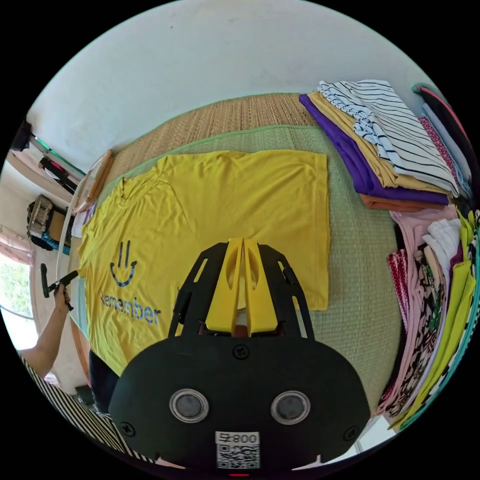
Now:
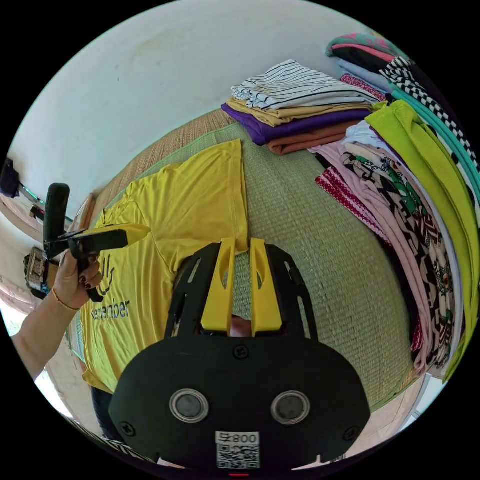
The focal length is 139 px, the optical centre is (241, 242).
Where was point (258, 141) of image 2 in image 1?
[359, 189]
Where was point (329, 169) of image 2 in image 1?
[401, 251]
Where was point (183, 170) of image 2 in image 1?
[246, 166]
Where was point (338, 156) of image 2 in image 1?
[413, 243]
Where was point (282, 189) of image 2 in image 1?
[361, 256]
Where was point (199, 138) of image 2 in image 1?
[266, 126]
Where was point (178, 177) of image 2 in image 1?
[239, 174]
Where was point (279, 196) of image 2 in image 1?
[356, 264]
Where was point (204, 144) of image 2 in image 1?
[276, 141]
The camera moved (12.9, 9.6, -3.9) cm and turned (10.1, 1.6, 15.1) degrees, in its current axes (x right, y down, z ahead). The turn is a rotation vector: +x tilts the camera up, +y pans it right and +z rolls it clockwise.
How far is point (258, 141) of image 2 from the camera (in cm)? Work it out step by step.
In image 1: (359, 189)
Lens distortion: too large to triangulate
Depth ≈ 23.1 cm
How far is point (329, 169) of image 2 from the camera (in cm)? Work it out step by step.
In image 1: (401, 251)
Lens distortion: too large to triangulate
Depth ≈ 19.6 cm
